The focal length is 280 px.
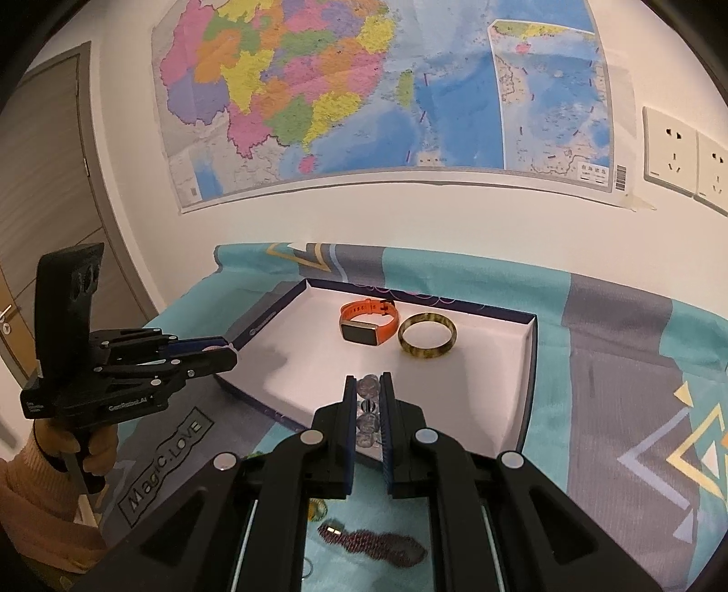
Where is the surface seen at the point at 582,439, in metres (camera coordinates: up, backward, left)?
(-0.102, -0.162, -0.179)

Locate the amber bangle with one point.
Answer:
(427, 339)

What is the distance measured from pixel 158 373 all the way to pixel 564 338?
0.36 m

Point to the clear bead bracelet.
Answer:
(367, 412)

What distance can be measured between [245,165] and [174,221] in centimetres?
45.4

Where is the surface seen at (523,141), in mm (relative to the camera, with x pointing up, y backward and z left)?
(190, -225, -173)

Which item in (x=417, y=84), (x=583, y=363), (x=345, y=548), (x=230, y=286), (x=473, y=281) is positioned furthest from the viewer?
(x=230, y=286)

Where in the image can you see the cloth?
(614, 364)

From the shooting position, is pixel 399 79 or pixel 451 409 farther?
pixel 399 79

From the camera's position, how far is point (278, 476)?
0.200 ft

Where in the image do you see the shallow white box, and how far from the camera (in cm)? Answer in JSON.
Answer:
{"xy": [523, 364], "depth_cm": 23.8}

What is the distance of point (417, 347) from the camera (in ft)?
0.93

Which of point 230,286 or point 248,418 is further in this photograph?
point 230,286

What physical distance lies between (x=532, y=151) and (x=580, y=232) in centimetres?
10.9

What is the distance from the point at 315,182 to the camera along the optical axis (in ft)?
1.28

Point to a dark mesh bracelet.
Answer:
(387, 544)

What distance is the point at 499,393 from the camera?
0.723 ft

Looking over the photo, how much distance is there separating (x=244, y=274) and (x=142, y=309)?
3.705ft

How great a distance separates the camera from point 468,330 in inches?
11.31

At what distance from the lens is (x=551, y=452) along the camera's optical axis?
164 millimetres

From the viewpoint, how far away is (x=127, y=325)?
1.06m

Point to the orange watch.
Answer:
(370,321)

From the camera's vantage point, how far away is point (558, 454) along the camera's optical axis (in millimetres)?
160
